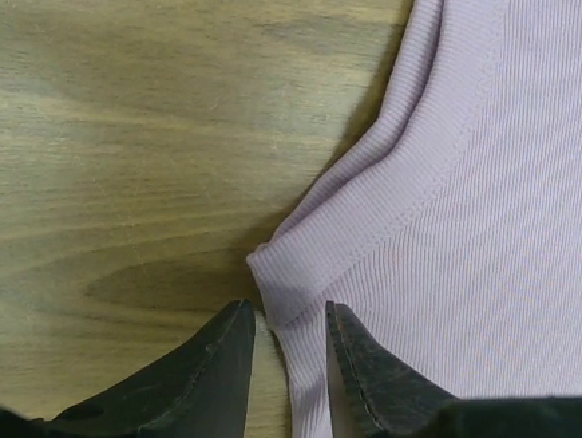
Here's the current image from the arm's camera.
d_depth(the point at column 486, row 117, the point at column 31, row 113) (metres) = 0.035
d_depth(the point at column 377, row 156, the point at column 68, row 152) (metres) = 0.021
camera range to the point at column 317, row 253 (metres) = 0.160
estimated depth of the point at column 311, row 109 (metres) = 0.156
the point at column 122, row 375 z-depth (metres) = 0.158
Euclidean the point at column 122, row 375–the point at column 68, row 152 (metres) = 0.068
